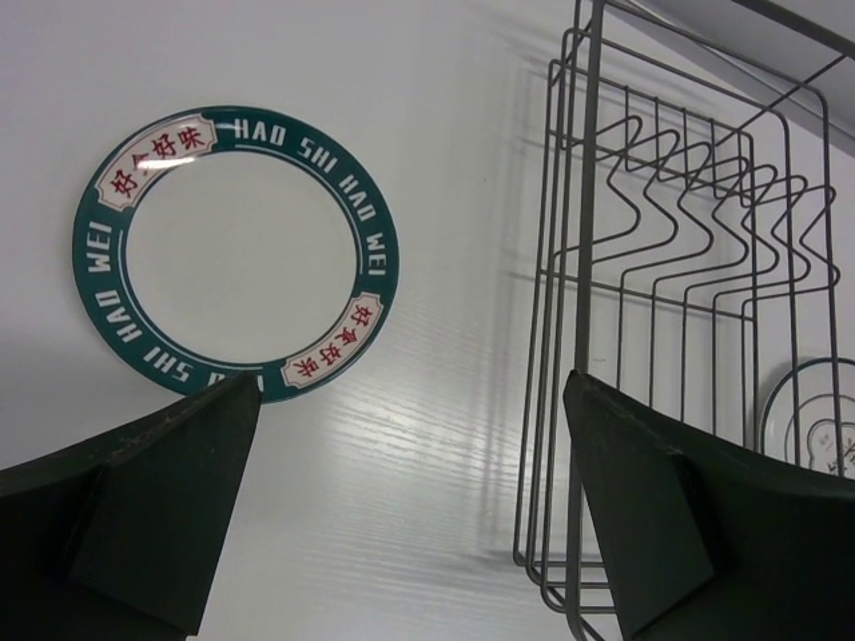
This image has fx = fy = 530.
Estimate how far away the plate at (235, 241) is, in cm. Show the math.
Real span ≈ 18.2 cm
Edges: (74, 237), (397, 267)
Span in the image = sqrt((397 - 74)^2 + (267 - 237)^2) = 324 px
Distance = focal length * real span / span in the image = 530 * 18.2 / 324 = 29.8 cm
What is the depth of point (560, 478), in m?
0.36
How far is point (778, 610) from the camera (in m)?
0.07
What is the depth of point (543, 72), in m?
0.42
